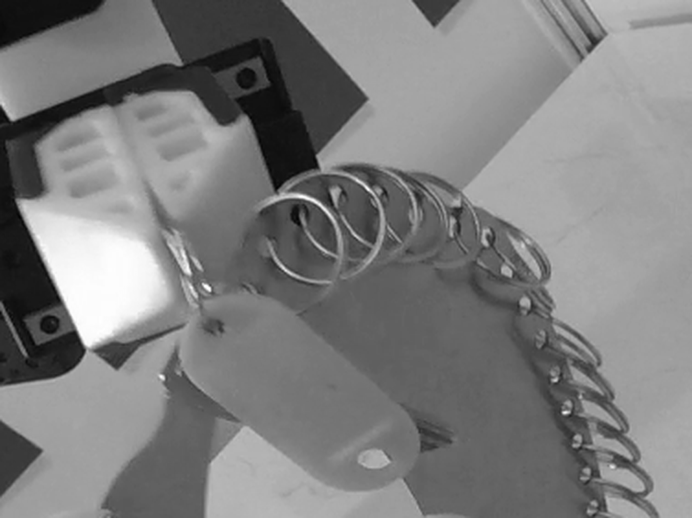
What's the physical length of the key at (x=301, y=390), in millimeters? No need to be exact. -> 46 mm
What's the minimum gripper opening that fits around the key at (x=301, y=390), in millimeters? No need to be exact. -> 20 mm
